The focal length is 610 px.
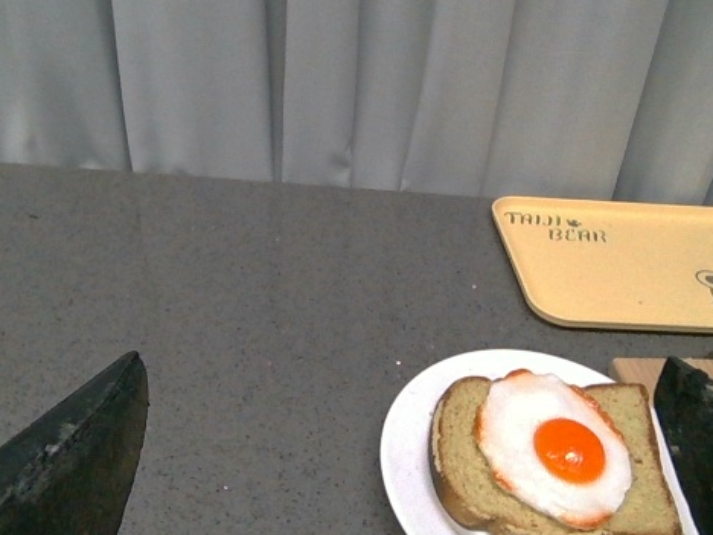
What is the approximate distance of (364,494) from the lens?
379mm

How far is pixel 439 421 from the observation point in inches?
15.11

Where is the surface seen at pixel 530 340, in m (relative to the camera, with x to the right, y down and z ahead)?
(0.149, 0.062, 0.524)

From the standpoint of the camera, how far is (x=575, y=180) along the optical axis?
72.2 cm

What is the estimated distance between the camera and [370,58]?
2.138 feet

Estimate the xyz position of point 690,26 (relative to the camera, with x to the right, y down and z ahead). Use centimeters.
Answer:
(34.8, -25.0, 63.4)

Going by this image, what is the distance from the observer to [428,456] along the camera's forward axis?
386 mm

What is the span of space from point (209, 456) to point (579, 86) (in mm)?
533

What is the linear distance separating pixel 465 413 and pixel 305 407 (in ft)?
0.391

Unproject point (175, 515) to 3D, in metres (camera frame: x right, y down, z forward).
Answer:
(-0.107, 0.147, 0.357)

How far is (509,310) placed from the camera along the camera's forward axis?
559 mm

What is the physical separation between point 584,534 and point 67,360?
1.236 feet

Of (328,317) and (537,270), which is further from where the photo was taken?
(537,270)

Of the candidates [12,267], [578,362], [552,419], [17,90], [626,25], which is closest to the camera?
[552,419]

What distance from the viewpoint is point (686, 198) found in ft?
2.400

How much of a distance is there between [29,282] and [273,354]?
0.796ft

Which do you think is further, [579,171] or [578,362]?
[579,171]

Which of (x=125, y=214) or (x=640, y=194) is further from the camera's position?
(x=640, y=194)

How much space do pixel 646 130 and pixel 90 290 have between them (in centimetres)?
62.3

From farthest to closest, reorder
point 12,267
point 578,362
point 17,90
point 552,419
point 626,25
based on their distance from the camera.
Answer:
point 17,90 > point 626,25 > point 12,267 > point 578,362 > point 552,419

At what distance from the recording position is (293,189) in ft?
2.413

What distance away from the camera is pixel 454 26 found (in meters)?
0.619

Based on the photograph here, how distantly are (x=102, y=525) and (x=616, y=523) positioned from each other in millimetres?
335
